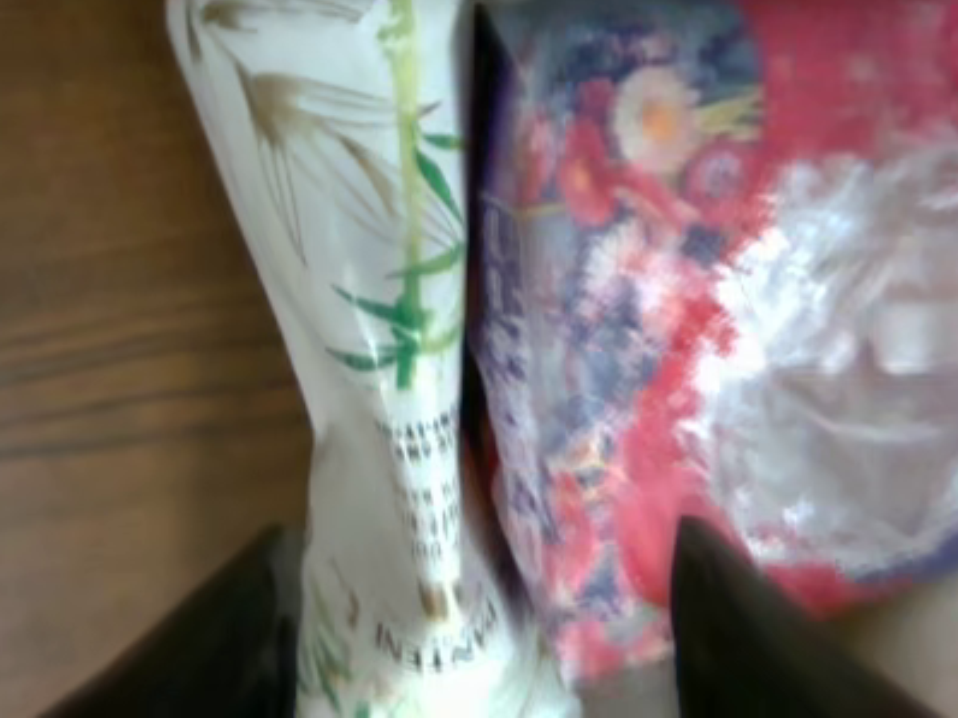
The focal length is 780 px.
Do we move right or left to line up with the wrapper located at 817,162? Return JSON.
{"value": "right"}

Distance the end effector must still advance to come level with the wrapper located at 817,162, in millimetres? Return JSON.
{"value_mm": 43}

